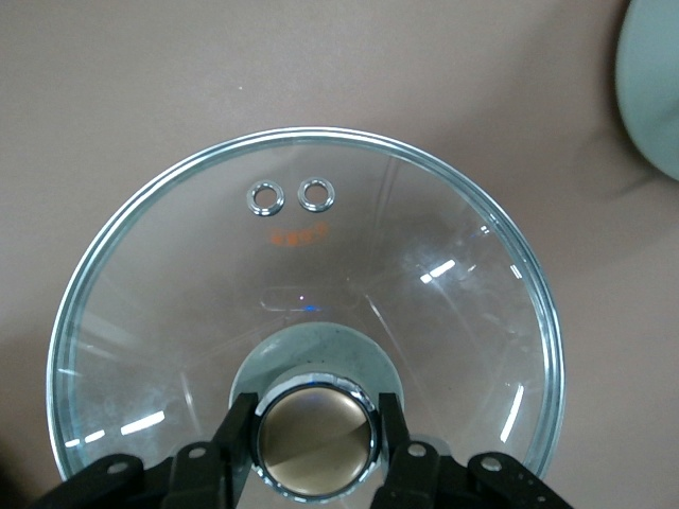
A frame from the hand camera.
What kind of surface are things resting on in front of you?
A plain, smooth beige-grey surface
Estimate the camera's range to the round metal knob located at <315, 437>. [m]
Approximately 0.137 meters.
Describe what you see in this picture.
A clear round glass lid with a shiny metal-topped knob lies on a plain surface, with black gripper fingers on either side of the knob and part of a pale green object in the top right corner.
